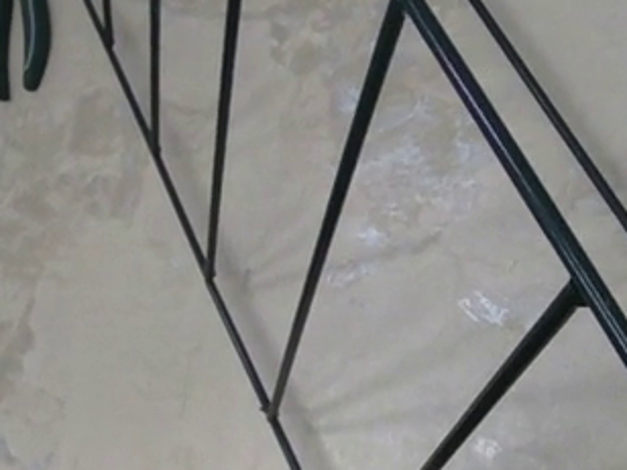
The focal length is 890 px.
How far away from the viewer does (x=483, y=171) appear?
1.368 feet

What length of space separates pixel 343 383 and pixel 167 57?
0.234 meters

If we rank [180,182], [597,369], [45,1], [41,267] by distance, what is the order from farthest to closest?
[45,1], [41,267], [180,182], [597,369]

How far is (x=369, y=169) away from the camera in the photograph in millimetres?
453

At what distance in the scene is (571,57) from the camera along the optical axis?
1.324 ft

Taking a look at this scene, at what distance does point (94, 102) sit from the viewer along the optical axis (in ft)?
1.888

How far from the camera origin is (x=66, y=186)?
0.577m

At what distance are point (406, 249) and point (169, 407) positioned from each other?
0.549ft

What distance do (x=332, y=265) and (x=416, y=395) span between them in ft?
0.269

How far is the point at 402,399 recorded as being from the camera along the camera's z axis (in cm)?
41.8

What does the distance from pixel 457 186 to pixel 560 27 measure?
0.086 m

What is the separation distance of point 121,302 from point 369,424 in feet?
0.602

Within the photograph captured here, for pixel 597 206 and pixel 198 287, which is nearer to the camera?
pixel 597 206

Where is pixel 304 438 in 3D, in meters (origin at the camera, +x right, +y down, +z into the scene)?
(-0.004, 0.104, 0.444)

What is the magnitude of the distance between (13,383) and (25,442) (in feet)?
0.131

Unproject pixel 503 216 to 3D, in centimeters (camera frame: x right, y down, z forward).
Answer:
(8.8, -0.8, 40.7)

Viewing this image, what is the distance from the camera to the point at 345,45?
0.476m

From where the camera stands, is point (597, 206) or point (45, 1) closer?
point (597, 206)

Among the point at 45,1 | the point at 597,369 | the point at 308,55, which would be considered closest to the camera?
the point at 597,369

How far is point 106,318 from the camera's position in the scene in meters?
0.535

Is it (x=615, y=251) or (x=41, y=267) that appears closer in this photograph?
(x=615, y=251)

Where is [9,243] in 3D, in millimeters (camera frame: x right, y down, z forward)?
(-200, 7, 597)

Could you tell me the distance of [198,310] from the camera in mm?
497
